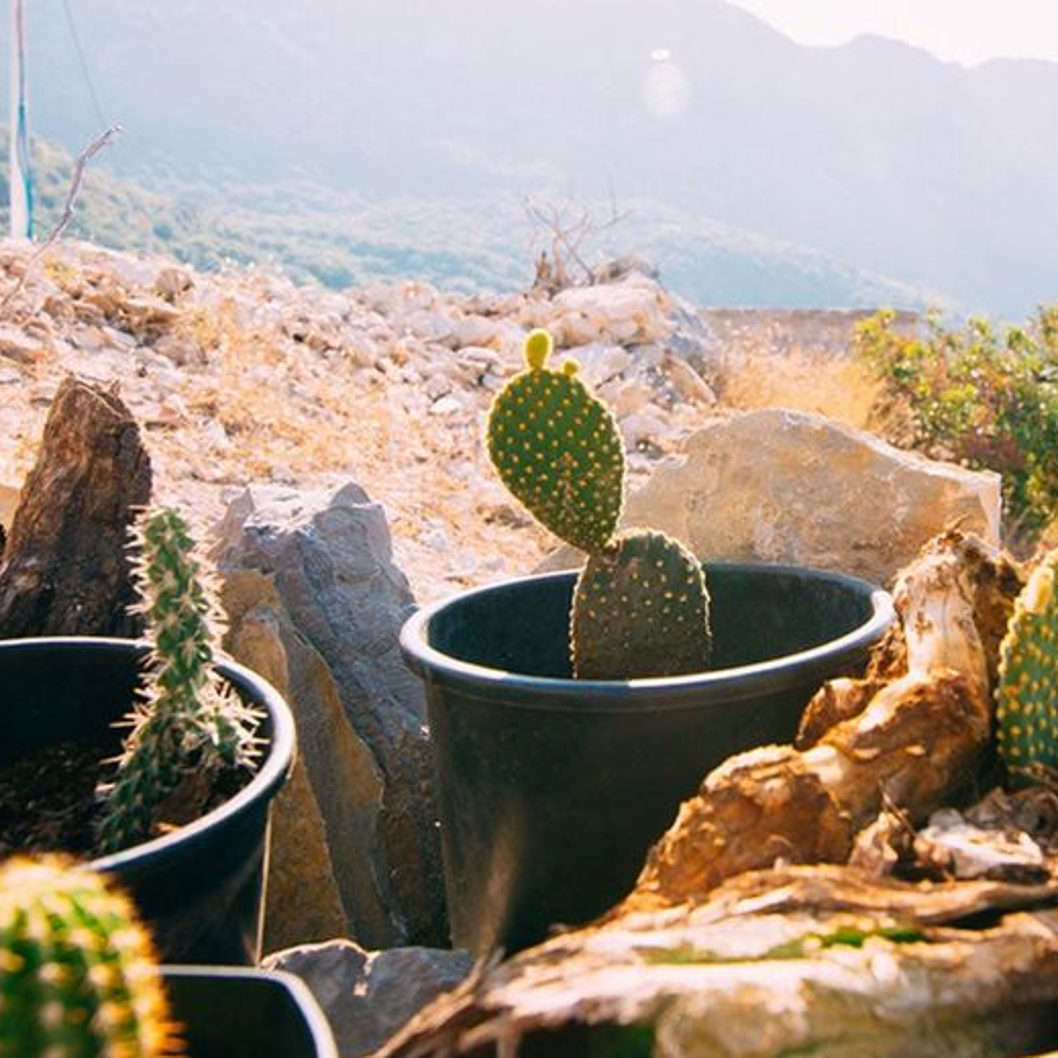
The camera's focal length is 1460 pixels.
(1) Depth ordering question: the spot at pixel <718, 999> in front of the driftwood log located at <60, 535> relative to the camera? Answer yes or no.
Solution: yes
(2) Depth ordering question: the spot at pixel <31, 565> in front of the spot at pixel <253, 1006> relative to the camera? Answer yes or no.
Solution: no
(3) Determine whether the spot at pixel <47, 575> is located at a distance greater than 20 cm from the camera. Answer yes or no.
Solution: yes
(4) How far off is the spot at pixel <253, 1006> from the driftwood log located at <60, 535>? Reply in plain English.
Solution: Somewhere around 30.6 cm.
